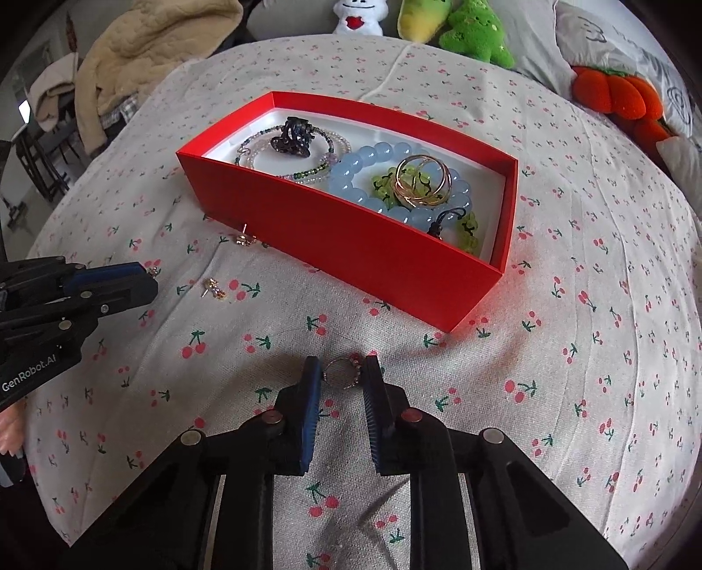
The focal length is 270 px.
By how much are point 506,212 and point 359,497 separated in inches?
5.49

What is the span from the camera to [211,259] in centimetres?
15.1

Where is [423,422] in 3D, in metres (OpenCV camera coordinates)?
(0.023, 0.036, 0.070)

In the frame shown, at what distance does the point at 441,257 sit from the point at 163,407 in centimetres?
14.7

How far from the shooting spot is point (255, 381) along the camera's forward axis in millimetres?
119

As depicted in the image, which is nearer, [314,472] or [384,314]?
[314,472]

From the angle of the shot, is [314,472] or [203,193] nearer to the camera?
[314,472]

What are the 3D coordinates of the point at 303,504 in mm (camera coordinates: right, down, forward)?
(-17, 88, 89)

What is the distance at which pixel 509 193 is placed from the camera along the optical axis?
0.11 metres

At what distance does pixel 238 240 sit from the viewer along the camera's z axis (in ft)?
0.49

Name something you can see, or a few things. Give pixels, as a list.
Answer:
- beaded ring (345, 373)

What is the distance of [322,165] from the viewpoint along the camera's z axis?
0.14 meters

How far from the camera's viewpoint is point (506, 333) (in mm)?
123

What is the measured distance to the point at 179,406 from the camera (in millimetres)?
109

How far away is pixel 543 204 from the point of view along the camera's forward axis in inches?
6.63

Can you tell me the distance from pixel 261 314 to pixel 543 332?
15.5cm

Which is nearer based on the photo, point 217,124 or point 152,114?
point 217,124

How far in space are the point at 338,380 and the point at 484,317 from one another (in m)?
0.08
